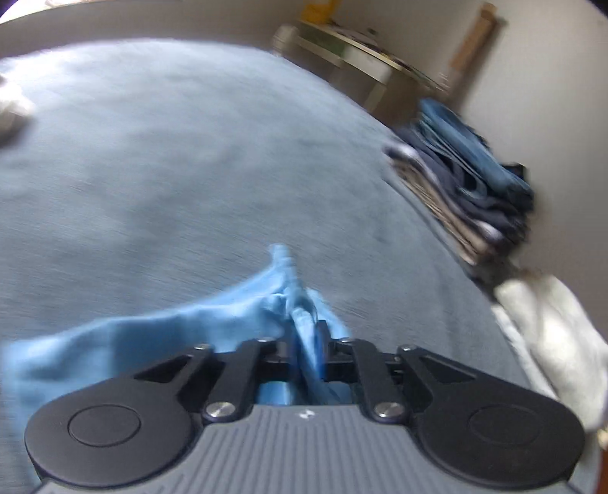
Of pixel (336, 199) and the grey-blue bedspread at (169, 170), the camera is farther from pixel (336, 199).
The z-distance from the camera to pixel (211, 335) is 14.0 cm.
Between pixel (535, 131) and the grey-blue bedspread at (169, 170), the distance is 164.2 cm.
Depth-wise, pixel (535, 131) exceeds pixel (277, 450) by 98.8 cm.
